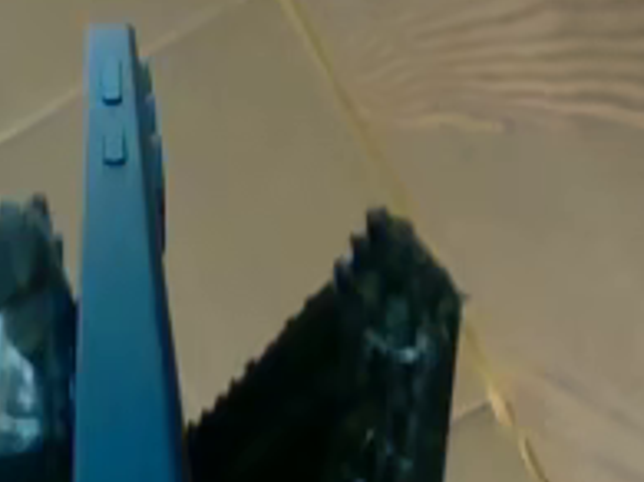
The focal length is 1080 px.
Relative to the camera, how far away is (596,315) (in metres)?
0.602

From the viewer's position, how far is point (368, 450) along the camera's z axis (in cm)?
12.4

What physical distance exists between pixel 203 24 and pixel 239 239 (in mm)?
168

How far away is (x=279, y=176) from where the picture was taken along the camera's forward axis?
84.7cm

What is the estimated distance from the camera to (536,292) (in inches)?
26.64

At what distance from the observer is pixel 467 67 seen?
1.889ft

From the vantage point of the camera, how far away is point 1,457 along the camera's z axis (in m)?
0.108

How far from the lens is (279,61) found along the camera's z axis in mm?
837

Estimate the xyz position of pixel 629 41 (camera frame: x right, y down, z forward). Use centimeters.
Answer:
(10.6, -7.1, 41.2)

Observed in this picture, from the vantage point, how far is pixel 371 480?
0.124 m

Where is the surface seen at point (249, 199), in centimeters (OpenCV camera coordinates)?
(-6.0, -3.2, 84.5)

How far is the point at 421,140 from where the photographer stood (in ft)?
2.369

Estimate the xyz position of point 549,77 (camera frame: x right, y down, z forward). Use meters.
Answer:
(0.094, -0.070, 0.491)
